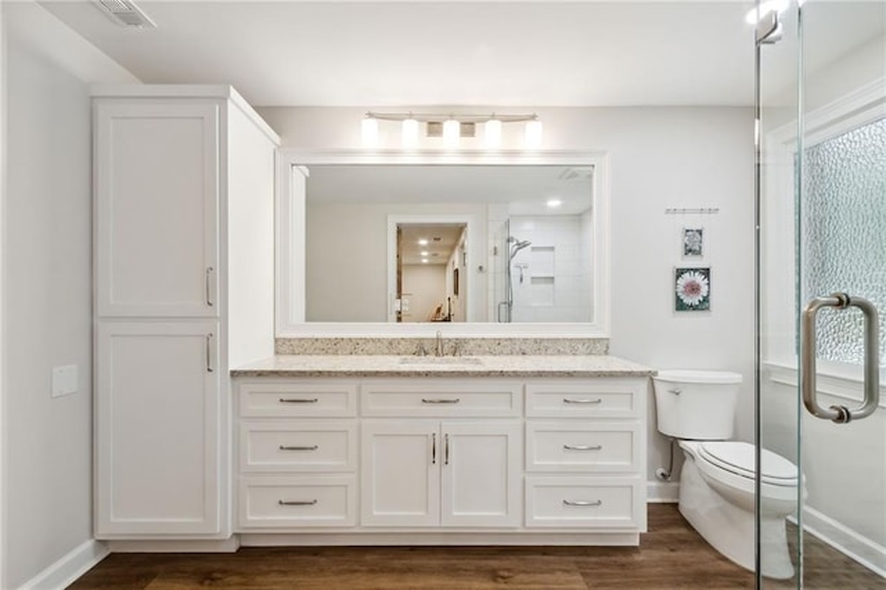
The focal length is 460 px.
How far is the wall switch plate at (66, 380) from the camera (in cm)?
191.1
